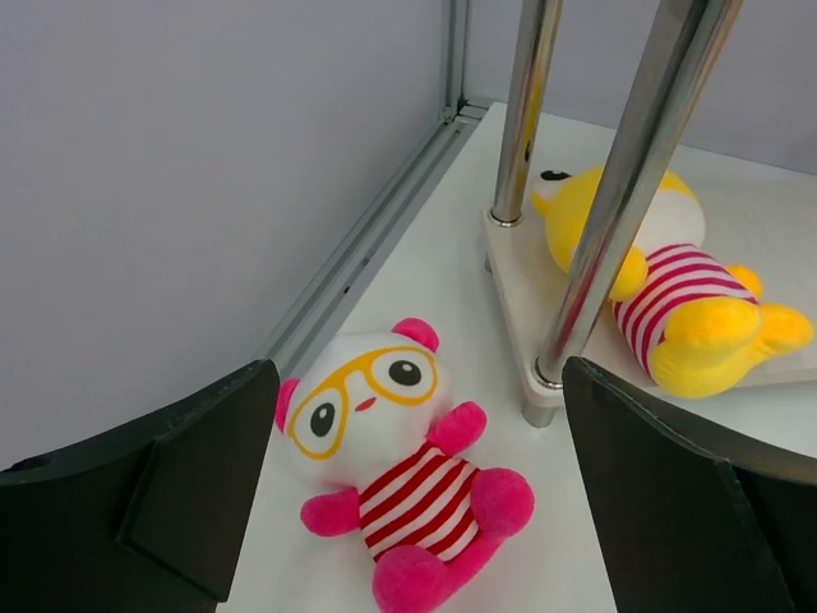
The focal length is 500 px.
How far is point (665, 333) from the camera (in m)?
0.287
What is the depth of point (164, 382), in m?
0.378
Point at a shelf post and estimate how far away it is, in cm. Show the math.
Location: (531, 88)
Edge pixels: (507, 108), (539, 114)
Apparent size = √((539 − 507)² + (114 − 108)²) = 33 px
Physical size ≈ 2.4 cm
Distance = focal length × physical size / apparent size = 500 × 2.4 / 33 = 36.4 cm
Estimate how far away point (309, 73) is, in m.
0.419
